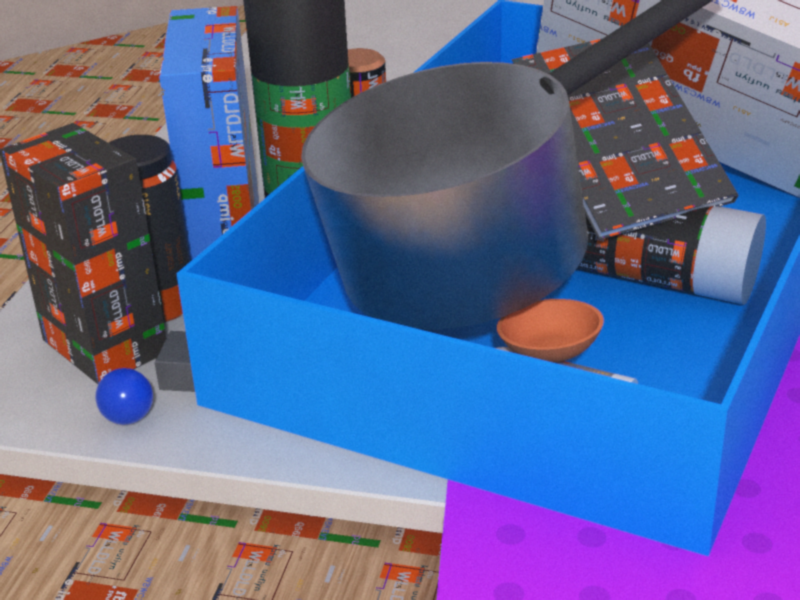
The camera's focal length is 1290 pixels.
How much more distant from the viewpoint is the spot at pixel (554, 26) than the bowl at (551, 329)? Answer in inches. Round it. 9 inches
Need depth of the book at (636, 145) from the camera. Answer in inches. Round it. 42 inches
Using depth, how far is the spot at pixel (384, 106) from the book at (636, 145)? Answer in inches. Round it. 9 inches
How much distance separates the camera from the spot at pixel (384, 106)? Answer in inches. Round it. 41 inches
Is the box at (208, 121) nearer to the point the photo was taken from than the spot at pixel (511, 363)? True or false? false
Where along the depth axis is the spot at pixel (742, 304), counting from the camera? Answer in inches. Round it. 42 inches
